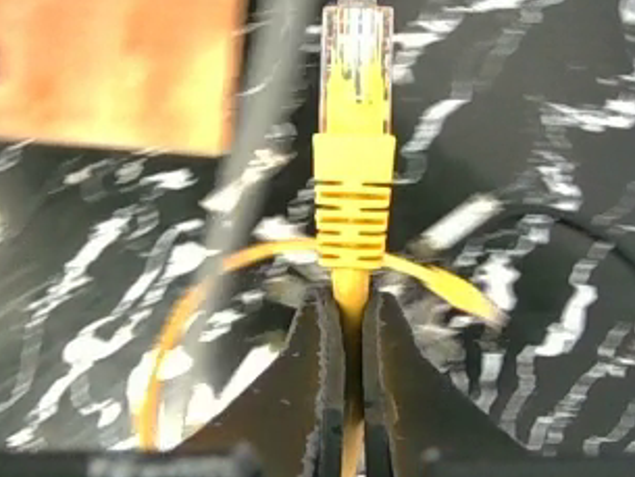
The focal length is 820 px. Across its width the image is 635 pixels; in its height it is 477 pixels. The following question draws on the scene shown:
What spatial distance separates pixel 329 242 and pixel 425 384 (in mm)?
40

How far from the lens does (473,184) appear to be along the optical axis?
0.512 m

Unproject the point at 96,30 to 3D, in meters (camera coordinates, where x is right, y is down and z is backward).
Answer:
(-0.131, -0.124, -0.487)

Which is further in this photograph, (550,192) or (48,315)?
(550,192)

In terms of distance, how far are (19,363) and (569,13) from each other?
0.408m

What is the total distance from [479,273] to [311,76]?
16.2 centimetres

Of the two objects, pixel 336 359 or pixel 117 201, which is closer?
pixel 336 359

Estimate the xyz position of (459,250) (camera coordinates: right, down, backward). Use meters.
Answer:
(0.088, 0.007, -0.503)

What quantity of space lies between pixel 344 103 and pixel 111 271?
0.378m

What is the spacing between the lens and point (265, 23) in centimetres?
51.1

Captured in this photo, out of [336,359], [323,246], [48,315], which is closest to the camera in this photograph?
[336,359]

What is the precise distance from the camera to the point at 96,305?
1.581 ft

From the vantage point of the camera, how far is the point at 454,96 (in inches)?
20.38

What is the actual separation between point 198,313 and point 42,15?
19.9cm

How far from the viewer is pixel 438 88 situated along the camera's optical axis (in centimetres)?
51.7

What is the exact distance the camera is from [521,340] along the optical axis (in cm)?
50.4

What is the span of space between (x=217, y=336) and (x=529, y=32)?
0.281m

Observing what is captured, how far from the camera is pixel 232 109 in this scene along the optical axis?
500 millimetres

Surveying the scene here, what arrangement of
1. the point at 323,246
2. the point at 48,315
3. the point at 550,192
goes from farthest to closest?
the point at 550,192, the point at 48,315, the point at 323,246

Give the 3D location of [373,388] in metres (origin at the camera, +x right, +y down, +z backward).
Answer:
(0.007, 0.018, -0.098)

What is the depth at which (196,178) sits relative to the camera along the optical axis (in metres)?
0.495

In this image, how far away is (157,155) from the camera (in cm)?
49.4

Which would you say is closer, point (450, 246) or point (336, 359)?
point (336, 359)
